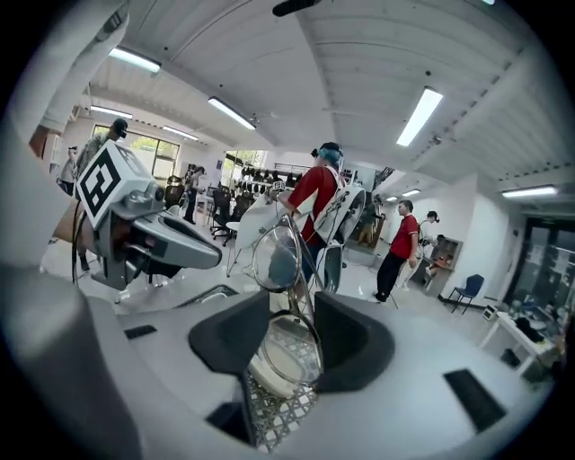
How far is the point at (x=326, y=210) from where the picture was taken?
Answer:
approximately 0.84 metres
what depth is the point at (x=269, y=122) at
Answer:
approximately 2.77 metres
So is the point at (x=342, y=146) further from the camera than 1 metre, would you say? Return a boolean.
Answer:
true
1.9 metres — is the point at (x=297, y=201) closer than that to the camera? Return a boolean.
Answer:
true
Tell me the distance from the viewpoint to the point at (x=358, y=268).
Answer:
approximately 2.86 metres
